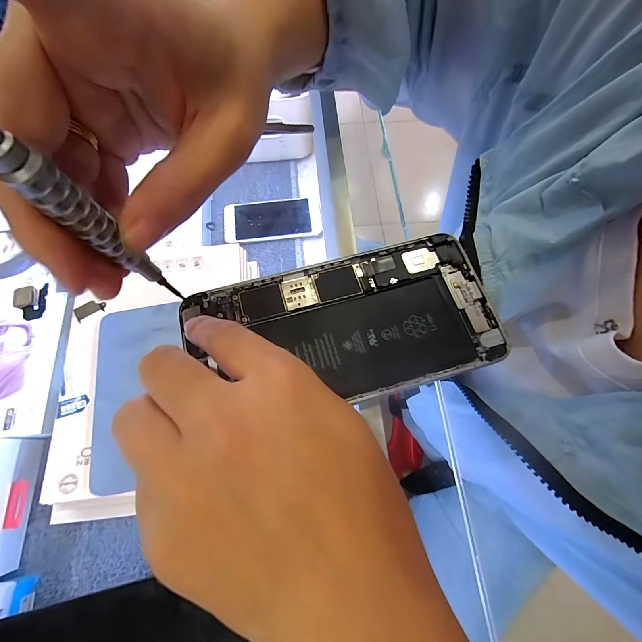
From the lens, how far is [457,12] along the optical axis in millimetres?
206

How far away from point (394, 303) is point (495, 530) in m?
0.407

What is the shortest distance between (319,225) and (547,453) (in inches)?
17.24

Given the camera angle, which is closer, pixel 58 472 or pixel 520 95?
pixel 520 95

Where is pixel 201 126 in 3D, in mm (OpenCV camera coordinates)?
(-41, -66, 109)

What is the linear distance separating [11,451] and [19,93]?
448mm

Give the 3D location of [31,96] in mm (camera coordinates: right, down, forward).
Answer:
(-78, -60, 86)

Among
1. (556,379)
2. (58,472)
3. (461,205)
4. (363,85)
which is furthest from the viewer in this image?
(58,472)

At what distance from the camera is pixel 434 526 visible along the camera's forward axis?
474mm

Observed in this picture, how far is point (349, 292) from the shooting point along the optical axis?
173mm

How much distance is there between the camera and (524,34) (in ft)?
0.625

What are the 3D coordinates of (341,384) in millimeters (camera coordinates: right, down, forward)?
(10, 31, 156)

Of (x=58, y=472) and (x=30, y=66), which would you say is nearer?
(x=30, y=66)

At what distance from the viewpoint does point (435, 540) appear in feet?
1.504

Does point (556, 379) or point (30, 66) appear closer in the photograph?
point (30, 66)

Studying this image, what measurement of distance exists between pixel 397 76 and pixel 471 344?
0.576 ft

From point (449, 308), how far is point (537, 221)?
0.066 metres

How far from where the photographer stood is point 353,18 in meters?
0.169

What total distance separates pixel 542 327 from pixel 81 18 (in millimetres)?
235

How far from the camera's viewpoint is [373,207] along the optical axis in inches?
28.09

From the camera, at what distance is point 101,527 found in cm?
37.6

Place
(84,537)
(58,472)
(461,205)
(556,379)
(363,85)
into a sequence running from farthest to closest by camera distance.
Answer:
(84,537) > (58,472) > (461,205) > (363,85) > (556,379)

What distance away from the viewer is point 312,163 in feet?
1.860
